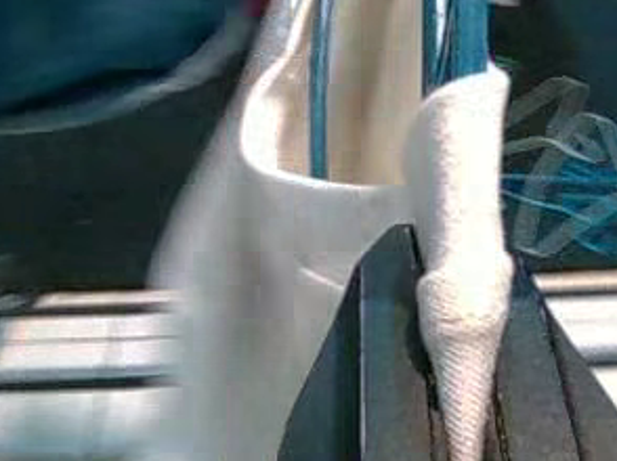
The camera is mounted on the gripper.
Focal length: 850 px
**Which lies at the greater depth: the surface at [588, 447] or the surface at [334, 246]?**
When the surface at [588, 447] and the surface at [334, 246] are compared by camera distance, the farther is the surface at [334, 246].

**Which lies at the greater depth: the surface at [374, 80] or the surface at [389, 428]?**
When the surface at [374, 80] and the surface at [389, 428] are compared by camera distance, the farther is the surface at [374, 80].

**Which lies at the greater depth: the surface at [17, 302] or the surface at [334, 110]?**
When the surface at [17, 302] and the surface at [334, 110] are compared by camera distance, the farther is the surface at [17, 302].

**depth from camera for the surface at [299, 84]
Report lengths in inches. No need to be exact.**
The distance from the camera to the surface at [299, 84] comes out to 6 in.

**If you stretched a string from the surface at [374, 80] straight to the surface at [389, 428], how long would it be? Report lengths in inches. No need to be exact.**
The distance of the surface at [374, 80] from the surface at [389, 428] is about 4 in.

